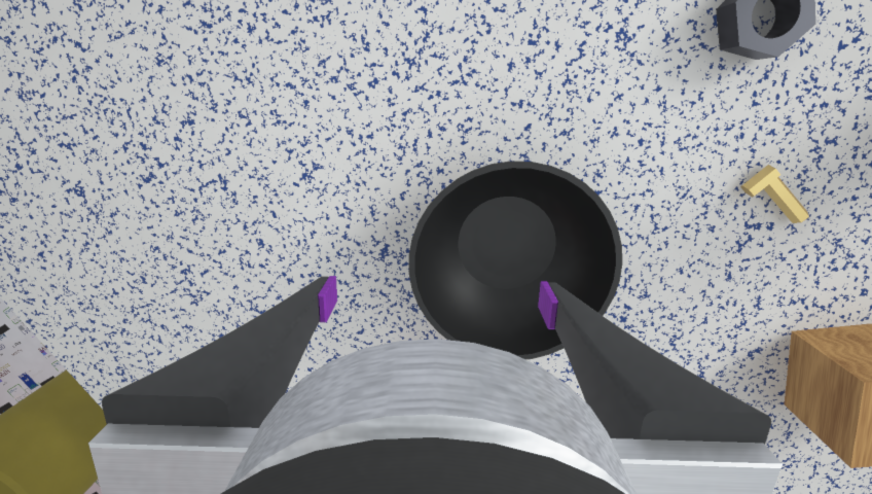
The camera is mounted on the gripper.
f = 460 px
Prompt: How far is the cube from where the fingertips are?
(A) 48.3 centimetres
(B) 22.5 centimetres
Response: B

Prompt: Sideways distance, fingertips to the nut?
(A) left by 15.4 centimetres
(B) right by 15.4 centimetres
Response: B

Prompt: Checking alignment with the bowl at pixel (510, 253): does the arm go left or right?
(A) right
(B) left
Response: A

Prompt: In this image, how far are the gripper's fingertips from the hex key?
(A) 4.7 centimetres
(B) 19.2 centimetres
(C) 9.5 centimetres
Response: B

